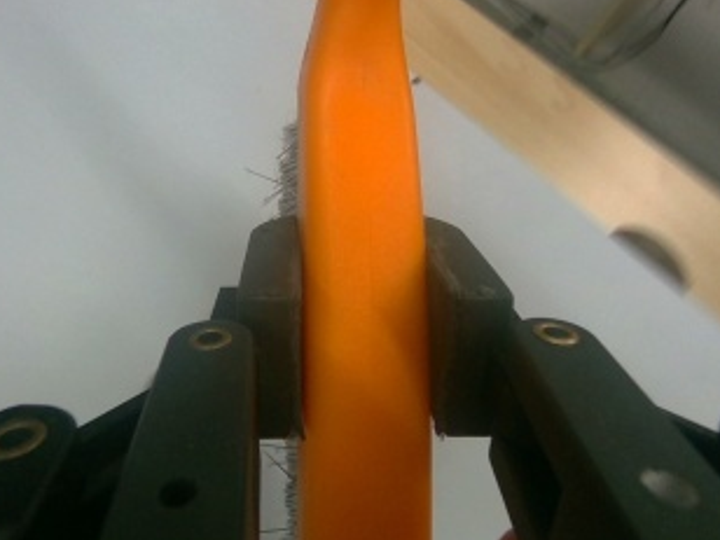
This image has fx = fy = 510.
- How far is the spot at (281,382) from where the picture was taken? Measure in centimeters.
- Approximately 7.6 cm.
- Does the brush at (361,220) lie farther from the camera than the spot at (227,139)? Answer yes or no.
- No.
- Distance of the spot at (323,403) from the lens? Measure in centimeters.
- Approximately 8.0 cm.
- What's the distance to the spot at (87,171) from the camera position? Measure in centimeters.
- Approximately 20.0 cm.
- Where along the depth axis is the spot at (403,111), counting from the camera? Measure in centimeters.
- Approximately 8.2 cm.
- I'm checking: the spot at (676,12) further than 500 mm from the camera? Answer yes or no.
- Yes.
